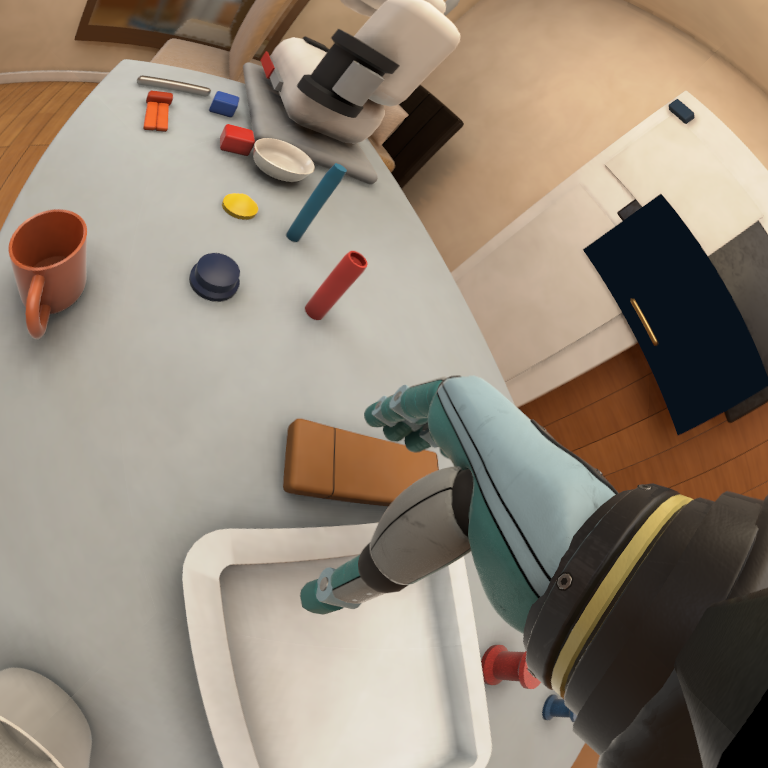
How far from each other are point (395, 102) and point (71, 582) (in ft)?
2.463

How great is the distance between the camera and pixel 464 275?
5.802 ft

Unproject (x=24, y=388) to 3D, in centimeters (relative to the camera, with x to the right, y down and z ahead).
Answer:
(-25.6, 0.3, 14.2)

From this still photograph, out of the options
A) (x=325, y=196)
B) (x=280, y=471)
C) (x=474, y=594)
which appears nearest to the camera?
(x=280, y=471)

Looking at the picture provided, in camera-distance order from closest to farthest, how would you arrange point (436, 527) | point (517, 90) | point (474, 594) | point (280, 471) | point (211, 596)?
point (436, 527)
point (211, 596)
point (280, 471)
point (474, 594)
point (517, 90)

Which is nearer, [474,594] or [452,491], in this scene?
[452,491]

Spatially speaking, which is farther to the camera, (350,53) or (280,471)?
(350,53)

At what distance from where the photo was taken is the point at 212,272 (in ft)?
0.876

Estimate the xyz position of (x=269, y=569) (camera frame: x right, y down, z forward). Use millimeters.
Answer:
(-82, 133, 208)

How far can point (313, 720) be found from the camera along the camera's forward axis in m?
0.158

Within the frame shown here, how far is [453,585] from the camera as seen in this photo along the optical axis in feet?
0.855

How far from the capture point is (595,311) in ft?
4.167

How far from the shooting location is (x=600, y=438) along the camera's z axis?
139.2 cm

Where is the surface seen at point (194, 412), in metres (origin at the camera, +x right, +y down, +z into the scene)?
(-0.145, 0.022, 0.230)

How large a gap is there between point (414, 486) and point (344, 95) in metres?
0.521

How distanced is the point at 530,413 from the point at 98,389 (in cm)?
179.3

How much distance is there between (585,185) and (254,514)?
5.848 ft

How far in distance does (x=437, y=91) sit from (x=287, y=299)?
8.825 ft

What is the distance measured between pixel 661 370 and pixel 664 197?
2.496ft

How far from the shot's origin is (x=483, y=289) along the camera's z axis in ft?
5.544

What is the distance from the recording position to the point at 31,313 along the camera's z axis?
129 millimetres

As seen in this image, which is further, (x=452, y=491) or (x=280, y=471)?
(x=280, y=471)

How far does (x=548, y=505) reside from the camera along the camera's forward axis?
0.068 m
